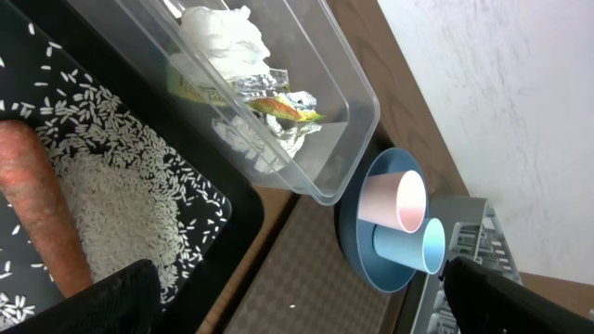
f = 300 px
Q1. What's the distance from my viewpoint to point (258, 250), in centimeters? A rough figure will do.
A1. 32 centimeters

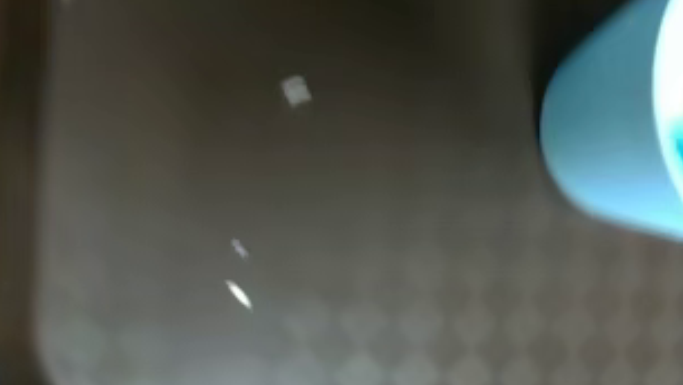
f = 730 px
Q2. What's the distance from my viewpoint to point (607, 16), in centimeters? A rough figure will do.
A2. 24 centimeters

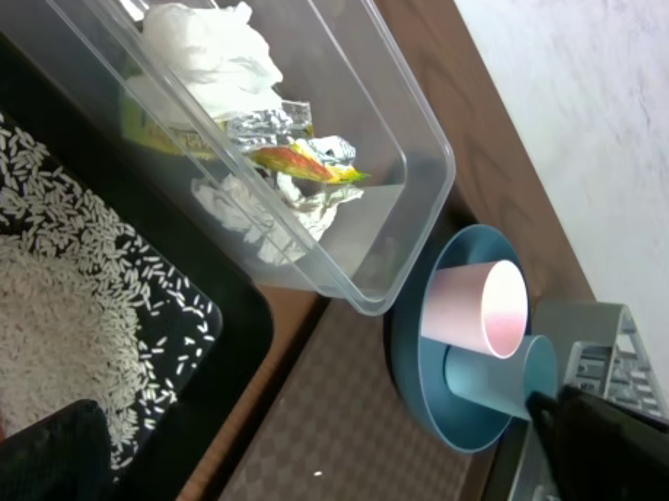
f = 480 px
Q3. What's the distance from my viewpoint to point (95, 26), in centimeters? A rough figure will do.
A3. 17 centimeters

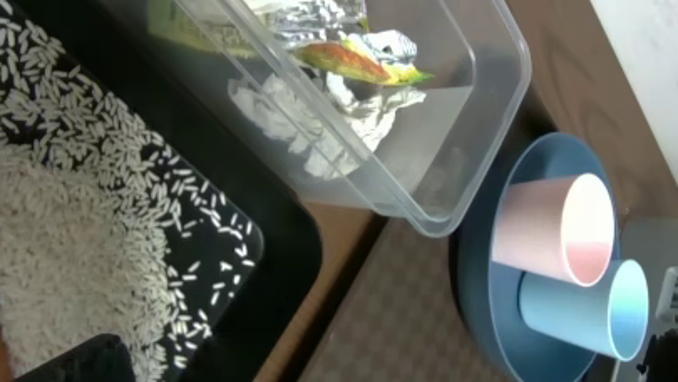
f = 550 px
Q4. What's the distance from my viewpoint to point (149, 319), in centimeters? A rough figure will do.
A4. 26 centimeters

